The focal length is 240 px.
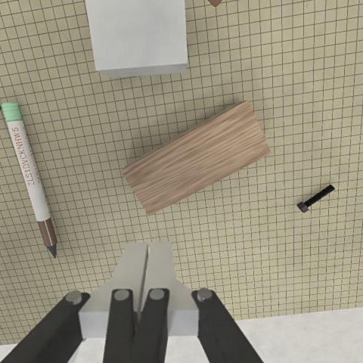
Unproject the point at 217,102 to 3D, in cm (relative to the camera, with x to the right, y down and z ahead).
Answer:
(3.0, -6.6, 20.0)

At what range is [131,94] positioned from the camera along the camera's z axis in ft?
0.643

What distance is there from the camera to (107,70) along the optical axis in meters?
0.158

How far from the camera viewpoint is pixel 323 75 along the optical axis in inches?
7.72

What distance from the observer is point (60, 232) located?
0.755 feet

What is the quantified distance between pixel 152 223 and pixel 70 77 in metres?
0.147

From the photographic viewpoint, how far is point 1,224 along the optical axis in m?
0.226

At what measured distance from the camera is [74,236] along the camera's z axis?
0.760 ft

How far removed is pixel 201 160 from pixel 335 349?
1.525 m

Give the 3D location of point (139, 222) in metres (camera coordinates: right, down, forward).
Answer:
(-0.042, 0.040, 0.229)

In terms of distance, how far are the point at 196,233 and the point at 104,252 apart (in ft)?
0.312

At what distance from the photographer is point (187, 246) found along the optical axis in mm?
237

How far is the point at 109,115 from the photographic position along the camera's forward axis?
0.200m

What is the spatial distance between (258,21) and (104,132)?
15.1 centimetres
